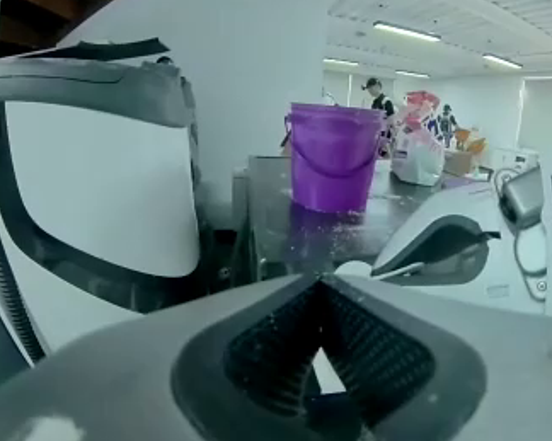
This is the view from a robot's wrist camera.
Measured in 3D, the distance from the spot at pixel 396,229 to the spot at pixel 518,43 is 483.4 centimetres.
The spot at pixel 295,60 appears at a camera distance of 138.5 centimetres.
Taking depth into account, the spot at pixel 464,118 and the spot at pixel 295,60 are 501.7 centimetres apart.
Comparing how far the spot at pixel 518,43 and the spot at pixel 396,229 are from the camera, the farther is the spot at pixel 518,43.
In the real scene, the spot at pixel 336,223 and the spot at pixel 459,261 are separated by 20.3 centimetres, point to point.
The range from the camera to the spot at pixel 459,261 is 16.1 centimetres.
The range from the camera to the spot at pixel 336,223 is 35.6 centimetres.
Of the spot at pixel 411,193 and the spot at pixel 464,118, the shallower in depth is the spot at pixel 411,193.
